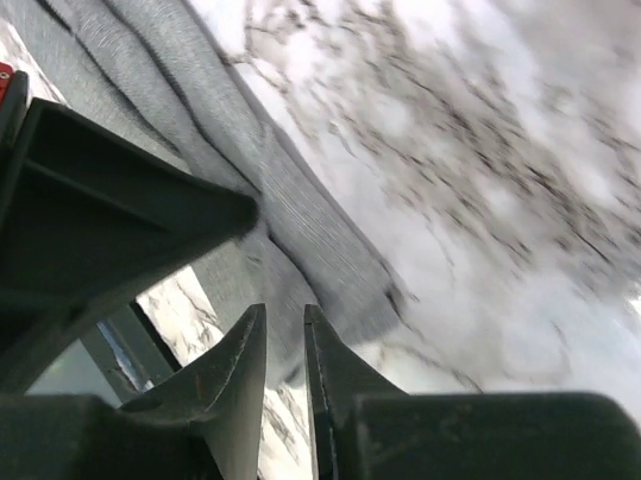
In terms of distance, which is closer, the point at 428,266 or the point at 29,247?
the point at 29,247

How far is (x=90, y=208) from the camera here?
0.14 meters

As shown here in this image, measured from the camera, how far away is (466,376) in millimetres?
170

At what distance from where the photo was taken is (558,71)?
0.383 ft

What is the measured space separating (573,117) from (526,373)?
83 millimetres

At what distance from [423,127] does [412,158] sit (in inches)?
0.42

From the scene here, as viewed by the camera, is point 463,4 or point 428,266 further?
point 428,266

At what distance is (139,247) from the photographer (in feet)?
0.48

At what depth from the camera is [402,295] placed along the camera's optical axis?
0.569 ft

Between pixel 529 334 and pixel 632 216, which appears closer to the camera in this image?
pixel 632 216

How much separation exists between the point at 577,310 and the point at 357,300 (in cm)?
7.6

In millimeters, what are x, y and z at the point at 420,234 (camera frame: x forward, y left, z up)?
(159, -34, 2)

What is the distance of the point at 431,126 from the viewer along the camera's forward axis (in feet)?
0.47

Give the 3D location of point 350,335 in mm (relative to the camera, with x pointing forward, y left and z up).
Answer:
(195, -12, -40)

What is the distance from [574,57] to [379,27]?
54mm

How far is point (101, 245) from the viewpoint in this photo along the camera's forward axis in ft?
0.46

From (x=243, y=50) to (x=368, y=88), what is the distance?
0.06 m

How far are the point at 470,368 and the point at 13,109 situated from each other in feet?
0.54

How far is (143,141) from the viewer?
21.3 cm

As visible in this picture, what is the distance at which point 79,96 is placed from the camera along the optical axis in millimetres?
230

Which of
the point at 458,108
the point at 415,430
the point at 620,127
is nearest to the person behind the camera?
the point at 415,430

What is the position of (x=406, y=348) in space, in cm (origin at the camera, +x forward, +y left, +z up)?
(18.3, -3.3, -4.3)

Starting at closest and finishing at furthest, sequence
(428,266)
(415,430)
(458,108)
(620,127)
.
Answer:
(415,430) < (620,127) < (458,108) < (428,266)
